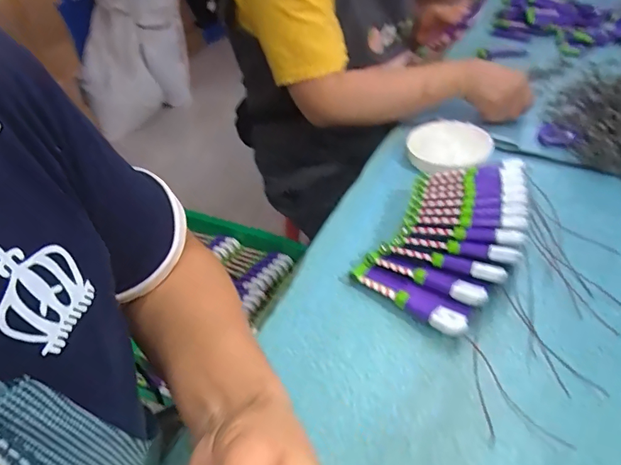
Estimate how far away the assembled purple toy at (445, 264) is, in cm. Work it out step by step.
Opposite edges: (381, 246), (507, 277)
Physical span ~ 12.6 cm
Span in the image = sqrt((507 - 381)**2 + (277 - 246)**2) = 130 px
Focal length ~ 450 px
Depth = focal length * physical span / span in the image = 450 * 12.6 / 130 = 43.6 cm
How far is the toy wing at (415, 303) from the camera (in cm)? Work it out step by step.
Opposite edges: (350, 271), (467, 329)
Physical span ~ 12.3 cm
Span in the image = sqrt((467 - 350)**2 + (329 - 271)**2) = 131 px
Depth = focal length * physical span / span in the image = 450 * 12.3 / 131 = 42.3 cm
